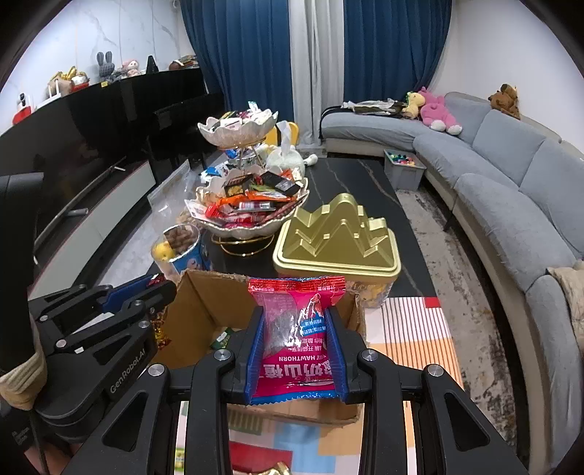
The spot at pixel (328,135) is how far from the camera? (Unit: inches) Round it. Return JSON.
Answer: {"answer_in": 62}
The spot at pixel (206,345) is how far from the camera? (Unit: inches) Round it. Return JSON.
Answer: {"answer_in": 13}
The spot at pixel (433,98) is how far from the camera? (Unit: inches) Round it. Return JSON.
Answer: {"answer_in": 63}
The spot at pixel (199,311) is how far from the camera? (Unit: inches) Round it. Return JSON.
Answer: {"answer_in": 12}
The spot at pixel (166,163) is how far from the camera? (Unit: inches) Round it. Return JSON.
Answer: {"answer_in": 62}
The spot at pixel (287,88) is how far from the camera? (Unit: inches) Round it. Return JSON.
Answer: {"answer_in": 74}
